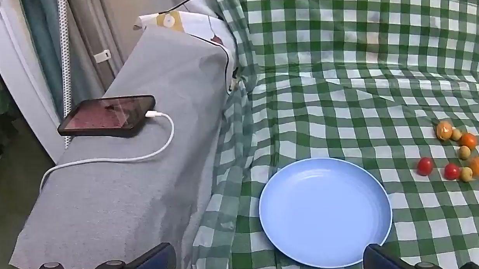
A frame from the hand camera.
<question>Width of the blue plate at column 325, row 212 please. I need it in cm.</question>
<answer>21.3 cm.</answer>
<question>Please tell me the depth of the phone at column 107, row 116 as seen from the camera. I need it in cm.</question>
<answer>38.7 cm.</answer>
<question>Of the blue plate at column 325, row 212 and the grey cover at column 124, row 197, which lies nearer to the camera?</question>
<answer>The grey cover.</answer>
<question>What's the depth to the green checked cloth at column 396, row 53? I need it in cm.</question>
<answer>69.3 cm.</answer>
